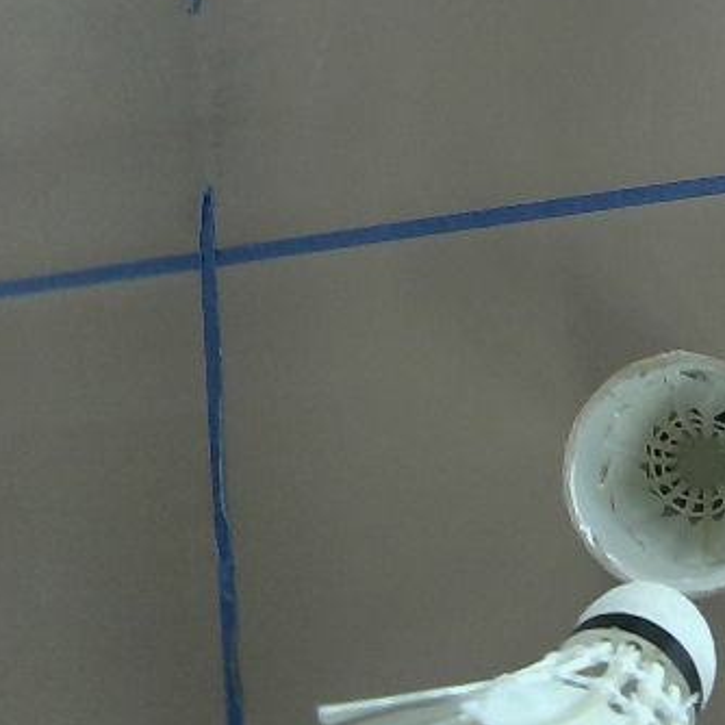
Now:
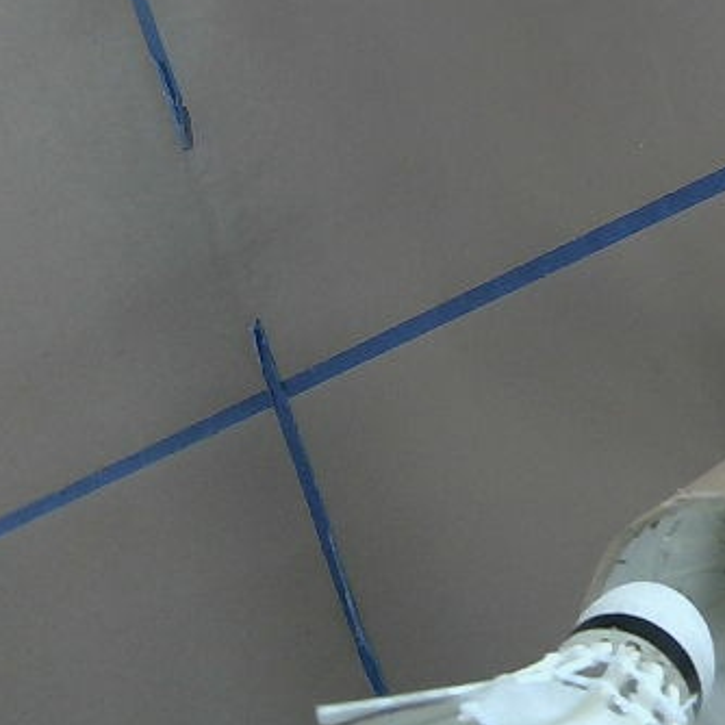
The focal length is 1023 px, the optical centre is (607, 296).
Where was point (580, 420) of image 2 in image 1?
[491, 355]
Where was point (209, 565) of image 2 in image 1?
[80, 399]
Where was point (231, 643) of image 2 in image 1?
[77, 478]
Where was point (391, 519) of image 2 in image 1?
[284, 400]
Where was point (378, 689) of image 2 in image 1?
[219, 552]
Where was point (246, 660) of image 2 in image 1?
[88, 498]
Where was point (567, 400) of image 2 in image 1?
[485, 335]
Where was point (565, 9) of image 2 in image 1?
[585, 12]
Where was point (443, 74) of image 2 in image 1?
[460, 29]
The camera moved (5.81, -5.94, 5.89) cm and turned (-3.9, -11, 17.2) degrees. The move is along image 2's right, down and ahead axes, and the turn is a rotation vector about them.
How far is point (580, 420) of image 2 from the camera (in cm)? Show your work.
Same point in image 1: (491, 355)
Lens distortion: small
With the camera's turn undone = (491, 355) rotated by (3.9, 11, -17.2) degrees = (697, 288)
Disparity in y = 288 - 420 = -132 px
Pixels from centre = 288 - 296 = -8 px
Depth = (focal length * move down - pixels from centre * move ahead) / disparity = (1023 * (-5.94) - (-8) * 5.89) / (-132) = (-6076.62 - (-47.12)) / (-132) = -6029.5 / (-132) = 45.7 cm
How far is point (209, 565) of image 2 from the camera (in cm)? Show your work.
Same point in image 1: (80, 399)
Lens distortion: small
With the camera's turn undone = (80, 399) rotated by (3.9, 11, -17.2) degrees = (348, 436)
Disparity in x = 348 - 209 = 139 px
Pixels from centre = 348 - 607 = -259 px
Depth = (focal length * move right - pixels from centre * move ahead) / disparity = (1023 * 5.81 - (-259) * 5.89) / 139 = (5943.63 - (-1525.51)) / 139 = 7469.14 / 139 = 53.7 cm
